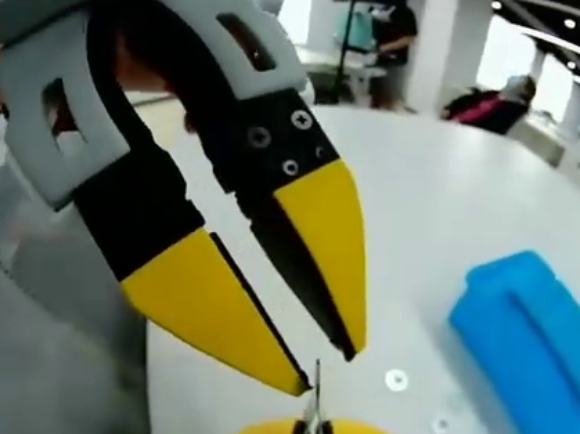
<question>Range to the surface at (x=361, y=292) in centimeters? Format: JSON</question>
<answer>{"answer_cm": 6.6}</answer>
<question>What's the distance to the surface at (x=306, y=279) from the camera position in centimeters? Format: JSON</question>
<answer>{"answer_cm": 6.9}</answer>
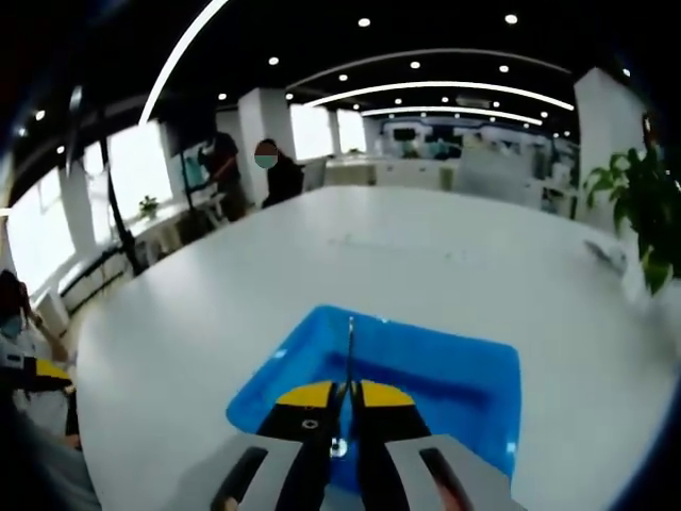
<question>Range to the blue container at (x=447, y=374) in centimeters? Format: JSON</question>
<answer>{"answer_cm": 15.4}</answer>
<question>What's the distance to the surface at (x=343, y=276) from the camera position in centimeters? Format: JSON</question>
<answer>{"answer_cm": 33.1}</answer>
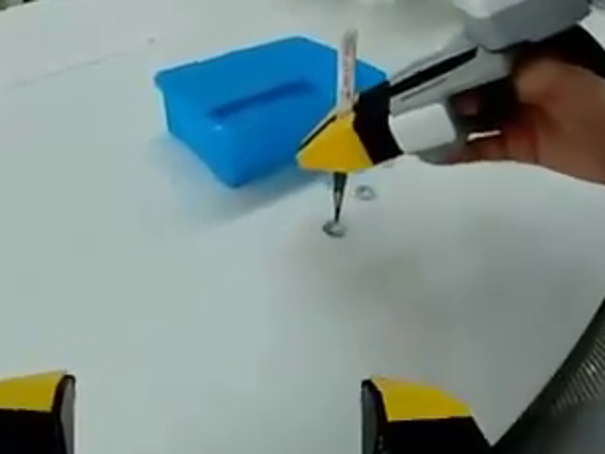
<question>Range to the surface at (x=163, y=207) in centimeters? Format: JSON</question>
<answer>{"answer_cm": 28.6}</answer>
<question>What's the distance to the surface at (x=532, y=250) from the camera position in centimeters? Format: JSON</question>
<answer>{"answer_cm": 27.8}</answer>
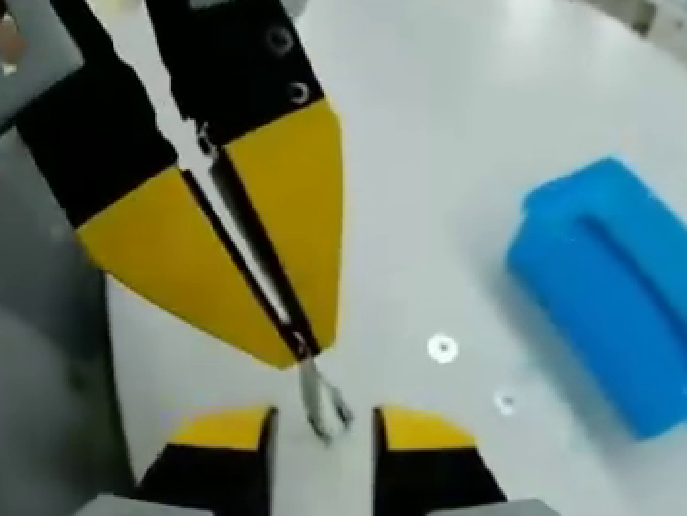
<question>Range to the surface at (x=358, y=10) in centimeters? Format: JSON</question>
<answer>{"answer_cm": 52.4}</answer>
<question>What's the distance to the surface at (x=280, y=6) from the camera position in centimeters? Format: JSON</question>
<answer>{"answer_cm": 6.0}</answer>
